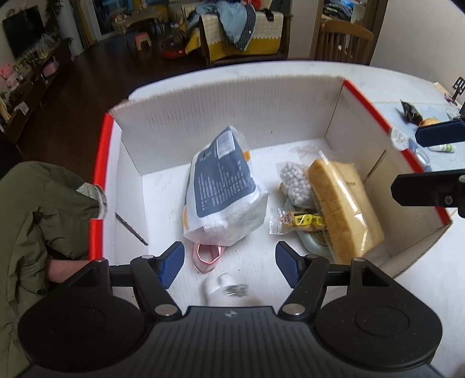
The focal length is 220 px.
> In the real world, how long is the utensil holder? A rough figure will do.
Can't see any utensil holder.
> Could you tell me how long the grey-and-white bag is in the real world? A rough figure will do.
Approx. 0.12 m.
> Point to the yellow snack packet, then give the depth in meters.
(299, 221), 0.20 m
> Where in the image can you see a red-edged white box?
(232, 116)
